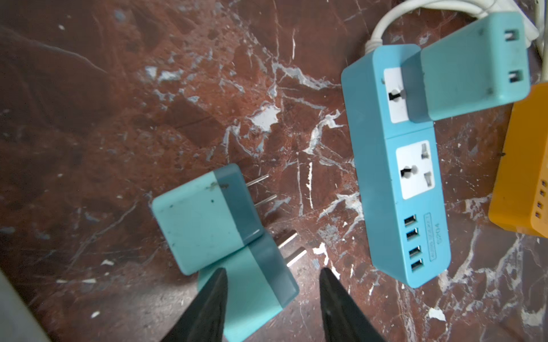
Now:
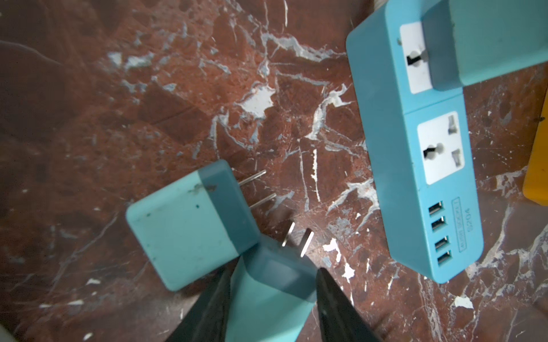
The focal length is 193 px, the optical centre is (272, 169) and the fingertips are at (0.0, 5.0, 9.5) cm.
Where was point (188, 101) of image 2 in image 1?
[207, 111]
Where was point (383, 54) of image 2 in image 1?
[370, 89]
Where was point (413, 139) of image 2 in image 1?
[393, 160]
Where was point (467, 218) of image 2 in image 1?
[437, 231]
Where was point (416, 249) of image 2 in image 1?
[393, 256]
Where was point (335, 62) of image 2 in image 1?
[331, 91]
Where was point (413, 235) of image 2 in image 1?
[391, 243]
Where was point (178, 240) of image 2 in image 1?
[194, 228]
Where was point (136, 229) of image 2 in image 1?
[159, 217]
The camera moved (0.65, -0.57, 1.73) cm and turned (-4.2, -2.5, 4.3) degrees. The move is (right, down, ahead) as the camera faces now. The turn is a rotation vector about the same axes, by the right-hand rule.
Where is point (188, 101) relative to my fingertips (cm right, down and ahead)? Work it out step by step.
Match in image 1: (207, 111)
Lens distortion: small
Without the rotation = (207, 111) rotated by (4.2, 2.5, -4.3) degrees = (210, 101)
Shift in x = 210 − 188 = 22 px
Pixels from centre = 210 − 272 = -62 px
Depth = (focal length × move right − pixels from centre × move ahead) ÷ shift = (193 × 0.65 − (-62) × 1.73) ÷ 22 = (125.45 − (-107.26)) ÷ 22 = 232.71 ÷ 22 = 10.6 cm
Right of the camera ≈ -4.6 cm
Down from the camera ≈ -3.5 cm
From the fingertips = (right, down, depth) − fingertips = (-4.6, -3.5, 10.6) − (0.0, 5.0, 9.5) = (-4.6, -8.5, 1.1) cm
Would closing now pinch that exact spot? no
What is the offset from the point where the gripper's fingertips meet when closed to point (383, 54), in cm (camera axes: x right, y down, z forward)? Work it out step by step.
Match in image 1: (370, 89)
Lens distortion: small
Without the rotation = (370, 89) rotated by (4.2, 2.5, -4.3) degrees = (377, 62)
Shift in y = 62 − 54 = 8 px, too small to triangulate
Depth by eye ≈ 10.5 cm
Right of the camera ≈ 6.0 cm
Down from the camera ≈ -5.9 cm
From the fingertips = (right, down, depth) − fingertips = (6.0, -5.9, 10.5) − (0.0, 5.0, 9.5) = (6.0, -10.9, 1.0) cm
Would closing now pinch that exact spot? no
